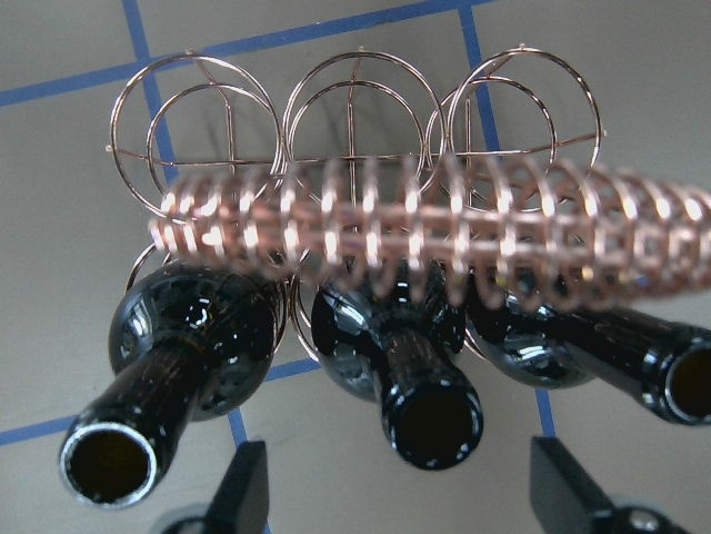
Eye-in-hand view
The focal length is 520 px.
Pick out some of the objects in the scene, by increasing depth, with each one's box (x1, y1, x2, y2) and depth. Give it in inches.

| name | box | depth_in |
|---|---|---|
| dark glass bottle | [468, 290, 711, 425] | 5.7 |
| dark glass bottle | [311, 264, 483, 469] | 6.7 |
| dark glass bottle | [60, 263, 280, 508] | 7.4 |

